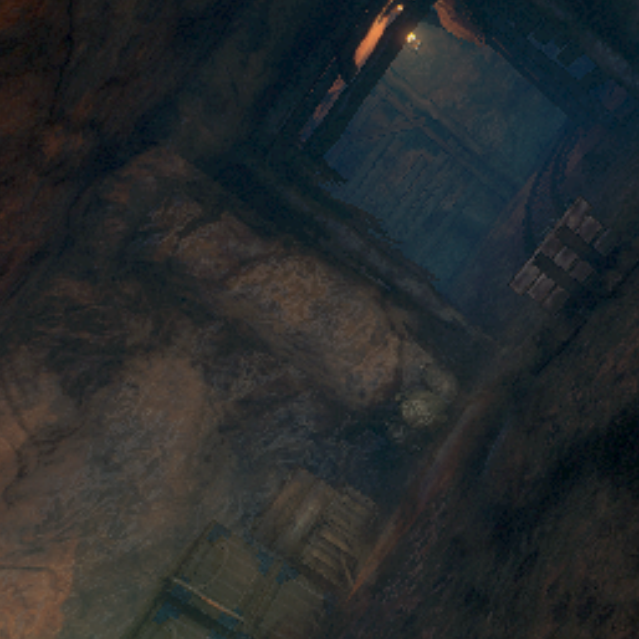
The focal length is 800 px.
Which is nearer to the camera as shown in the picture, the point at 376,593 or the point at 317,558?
the point at 376,593

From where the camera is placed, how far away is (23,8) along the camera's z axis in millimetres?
5470

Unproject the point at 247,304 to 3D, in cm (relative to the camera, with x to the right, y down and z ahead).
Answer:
(-89, -13, 1119)

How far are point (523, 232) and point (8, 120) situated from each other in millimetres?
9851

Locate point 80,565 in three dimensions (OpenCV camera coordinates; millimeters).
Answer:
(-3105, 3338, 10950)

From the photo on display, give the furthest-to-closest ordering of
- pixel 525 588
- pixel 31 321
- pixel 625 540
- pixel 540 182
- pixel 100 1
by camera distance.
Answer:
pixel 540 182
pixel 31 321
pixel 100 1
pixel 525 588
pixel 625 540

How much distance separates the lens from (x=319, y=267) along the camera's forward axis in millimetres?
11163

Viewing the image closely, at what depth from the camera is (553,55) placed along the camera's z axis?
1986 cm

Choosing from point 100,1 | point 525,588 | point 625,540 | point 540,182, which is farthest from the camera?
point 540,182

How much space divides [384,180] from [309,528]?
11809 millimetres

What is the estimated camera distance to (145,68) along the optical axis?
28.0ft

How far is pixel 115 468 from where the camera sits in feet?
38.2

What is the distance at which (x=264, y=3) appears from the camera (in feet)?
34.5

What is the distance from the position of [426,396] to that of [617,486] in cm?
544

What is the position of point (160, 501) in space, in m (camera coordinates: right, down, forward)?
(-2.13, 2.57, 11.30)

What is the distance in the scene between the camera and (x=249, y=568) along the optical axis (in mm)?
9095

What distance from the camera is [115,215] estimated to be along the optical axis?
10.8m

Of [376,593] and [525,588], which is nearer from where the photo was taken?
[525,588]

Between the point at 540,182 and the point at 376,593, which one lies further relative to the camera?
the point at 540,182

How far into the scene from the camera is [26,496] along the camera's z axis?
11491 mm

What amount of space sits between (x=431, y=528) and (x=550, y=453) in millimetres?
2156

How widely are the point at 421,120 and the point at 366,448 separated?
32.1 ft

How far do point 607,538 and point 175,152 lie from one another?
25.9ft
